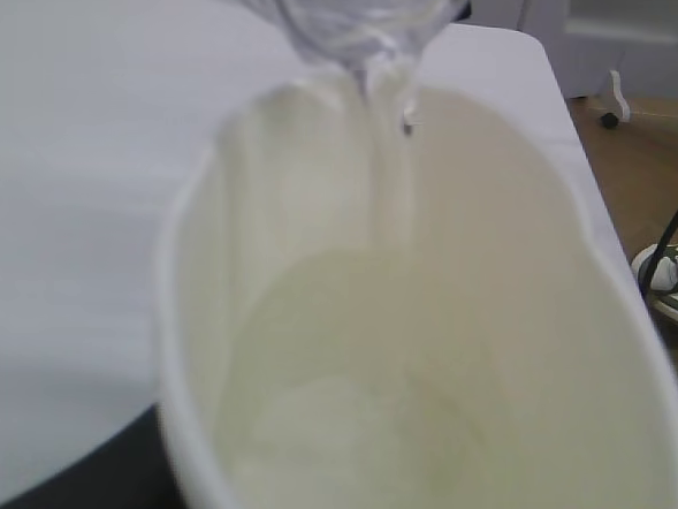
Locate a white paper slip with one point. not in frame
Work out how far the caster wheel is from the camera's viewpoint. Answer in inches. ~64.7 inches
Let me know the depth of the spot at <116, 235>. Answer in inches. ~10.1 inches
